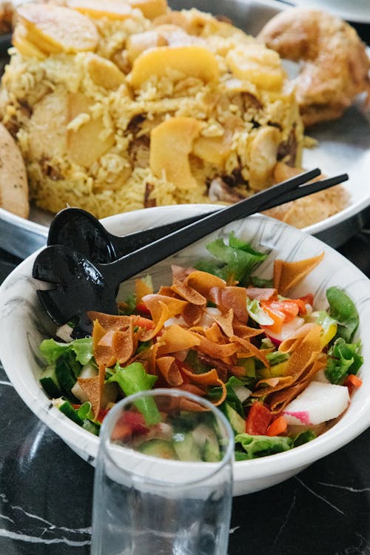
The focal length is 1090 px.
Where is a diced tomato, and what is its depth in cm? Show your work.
Pixel: (283, 311)
Edges: (269, 316), (304, 303)
Size in the image = sqrt((304 - 269)^2 + (316 - 303)^2) = 37 px
Real size ≈ 2.5 cm
Depth = focal length * real size / size in the image = 1090 * 2.5 / 37 = 73.6 cm
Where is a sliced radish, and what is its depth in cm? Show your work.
Pixel: (317, 404)
Edges: (285, 416), (348, 392)
Size in the image = sqrt((348 - 285)^2 + (416 - 392)^2) = 67 px
Real size ≈ 4.2 cm
Depth = focal length * real size / size in the image = 1090 * 4.2 / 67 = 68.3 cm
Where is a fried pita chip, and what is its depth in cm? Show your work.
Pixel: (293, 272)
Edges: (274, 283), (324, 254)
Size in the image = sqrt((324 - 274)^2 + (283 - 254)^2) = 58 px
Real size ≈ 4.2 cm
Depth = focal length * real size / size in the image = 1090 * 4.2 / 58 = 78.9 cm
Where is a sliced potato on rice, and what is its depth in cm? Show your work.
Pixel: (175, 62)
Edges: (132, 66), (216, 61)
Size in the image = sqrt((216 - 132)^2 + (66 - 61)^2) = 84 px
Real size ≈ 7.5 cm
Depth = focal length * real size / size in the image = 1090 * 7.5 / 84 = 97.3 cm
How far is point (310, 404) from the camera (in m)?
0.679
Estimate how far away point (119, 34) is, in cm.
101.8
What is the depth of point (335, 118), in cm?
118.0
